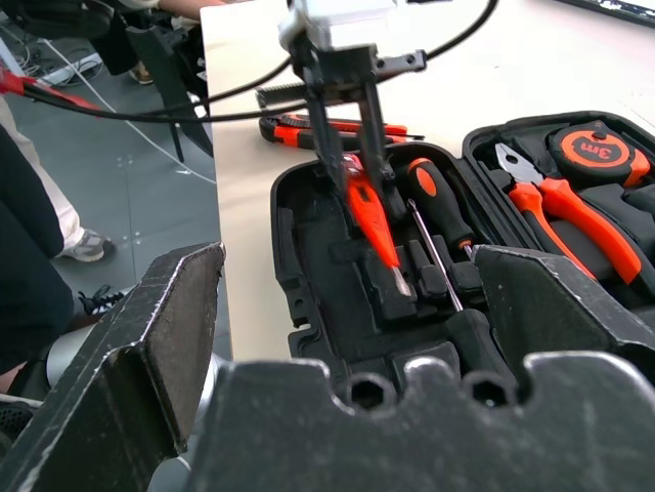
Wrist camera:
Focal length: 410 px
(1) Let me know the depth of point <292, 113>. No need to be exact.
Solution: 0.39 meters
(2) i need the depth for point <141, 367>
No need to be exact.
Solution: 0.06 meters
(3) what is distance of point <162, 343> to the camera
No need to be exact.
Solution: 0.06 meters
